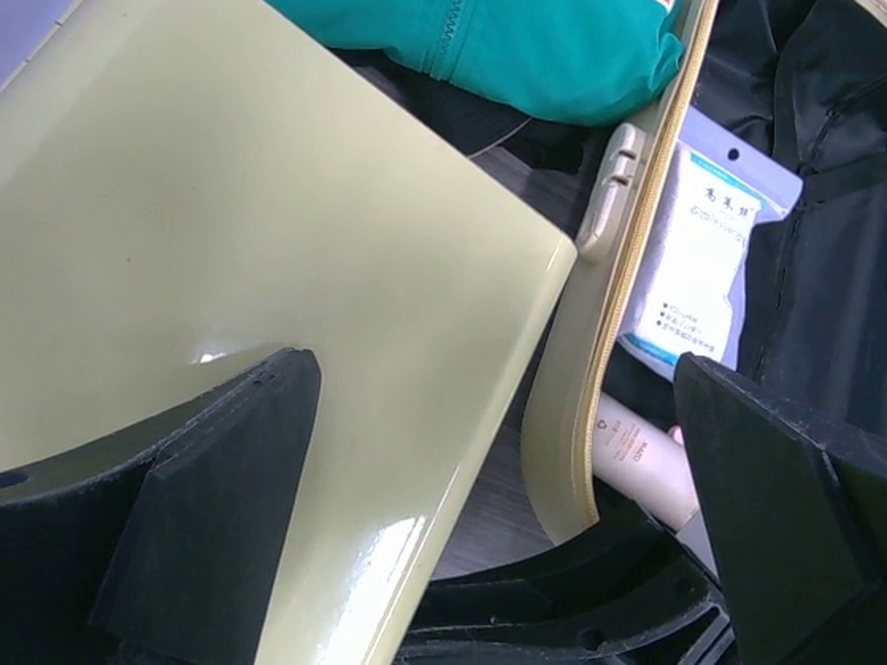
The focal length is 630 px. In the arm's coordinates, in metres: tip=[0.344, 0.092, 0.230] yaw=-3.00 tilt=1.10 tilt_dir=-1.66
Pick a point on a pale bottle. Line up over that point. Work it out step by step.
Pale bottle: at (643, 459)
Going straight down, the gripper lands at: (451, 369)
Offset right in the picture ≈ 0.153 m
Offset up in the picture ≈ -0.042 m
Picture right, in the arm's axes = (cos(yaw), sin(yaw)) = (cos(-3.00), sin(-3.00)) = (-0.990, -0.141)
Picture up, in the arm's axes = (-sin(yaw), cos(yaw)) = (0.141, -0.990)
Move = offset right × picture right + offset up × picture up = 0.153 × (-0.990, -0.141) + (-0.042) × (0.141, -0.990) = (-0.157, 0.020) m
Target = tip + move = (0.344, 0.092) + (-0.157, 0.020) = (0.187, 0.112) m
Distance to move = √((-0.157)² + 0.020²) = 0.158 m
Lined up before moving (within 0.02 m)? 0.158 ≥ 0.02, so no
